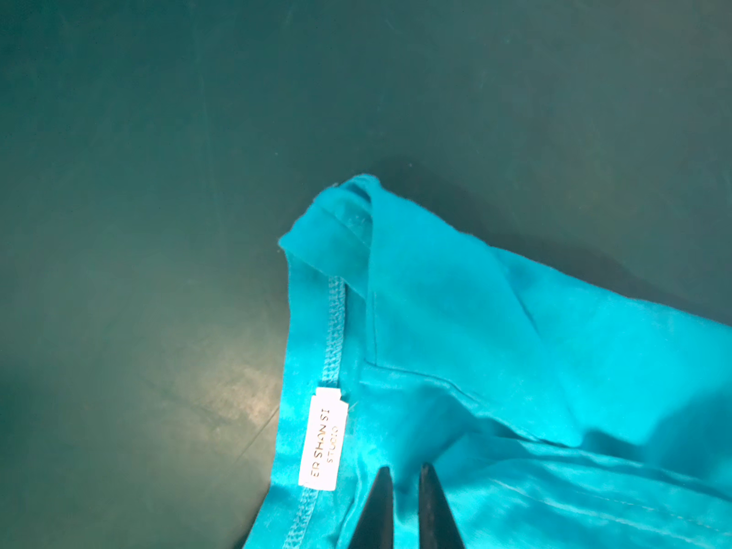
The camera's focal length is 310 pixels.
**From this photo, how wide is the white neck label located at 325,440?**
0.016m.

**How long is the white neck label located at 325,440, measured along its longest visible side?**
0.046m.

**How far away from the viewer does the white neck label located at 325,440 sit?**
0.135m.

